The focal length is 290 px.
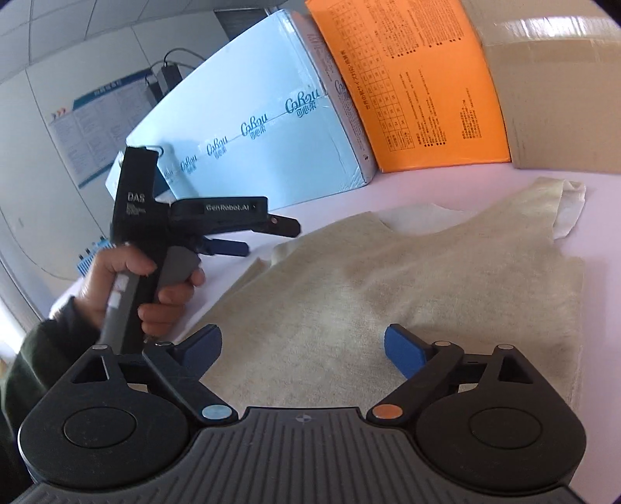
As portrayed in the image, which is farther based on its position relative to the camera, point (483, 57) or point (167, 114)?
point (167, 114)

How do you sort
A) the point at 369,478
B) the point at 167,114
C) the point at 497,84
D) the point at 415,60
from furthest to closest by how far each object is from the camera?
the point at 167,114, the point at 415,60, the point at 497,84, the point at 369,478

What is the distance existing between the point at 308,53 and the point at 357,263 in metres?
0.28

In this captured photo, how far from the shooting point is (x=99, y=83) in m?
1.77

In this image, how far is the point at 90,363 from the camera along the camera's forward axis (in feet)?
0.23

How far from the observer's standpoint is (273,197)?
1.550 ft

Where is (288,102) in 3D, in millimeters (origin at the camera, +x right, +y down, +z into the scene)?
(-17, -212, 355)

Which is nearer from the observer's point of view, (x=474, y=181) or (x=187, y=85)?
(x=474, y=181)

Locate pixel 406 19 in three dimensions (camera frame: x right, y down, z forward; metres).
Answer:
(0.124, -0.280, 0.237)

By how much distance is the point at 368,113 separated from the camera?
36.1 centimetres

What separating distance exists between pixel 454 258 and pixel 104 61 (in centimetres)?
307.0

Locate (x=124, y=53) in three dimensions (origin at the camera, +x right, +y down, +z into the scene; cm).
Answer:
(-169.2, -196.6, 186.4)

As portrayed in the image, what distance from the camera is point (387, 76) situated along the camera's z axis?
30.7 centimetres

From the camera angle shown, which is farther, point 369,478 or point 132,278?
point 132,278

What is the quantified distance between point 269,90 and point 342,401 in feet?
1.25

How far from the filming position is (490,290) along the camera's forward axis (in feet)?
0.46

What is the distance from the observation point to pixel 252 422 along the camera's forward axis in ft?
0.18

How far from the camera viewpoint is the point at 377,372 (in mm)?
142

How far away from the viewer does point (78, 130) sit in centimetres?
172.4

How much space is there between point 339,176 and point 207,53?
10.572 ft

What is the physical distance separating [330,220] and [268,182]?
0.513ft

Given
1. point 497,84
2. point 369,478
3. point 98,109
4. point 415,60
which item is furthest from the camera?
point 98,109

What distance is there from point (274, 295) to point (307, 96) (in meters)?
0.27
